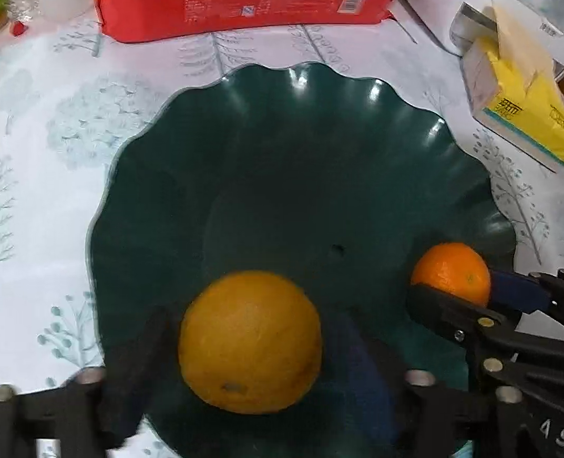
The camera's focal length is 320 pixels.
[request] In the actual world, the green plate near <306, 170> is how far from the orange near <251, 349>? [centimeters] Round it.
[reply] about 11 cm
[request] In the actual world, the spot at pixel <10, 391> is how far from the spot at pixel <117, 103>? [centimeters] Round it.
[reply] about 19 cm
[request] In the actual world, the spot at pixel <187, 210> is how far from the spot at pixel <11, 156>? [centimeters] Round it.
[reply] about 14 cm
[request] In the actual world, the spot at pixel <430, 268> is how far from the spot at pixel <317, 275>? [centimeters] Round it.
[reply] about 6 cm
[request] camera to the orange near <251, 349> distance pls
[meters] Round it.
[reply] about 0.10 m
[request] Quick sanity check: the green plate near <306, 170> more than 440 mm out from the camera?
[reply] no
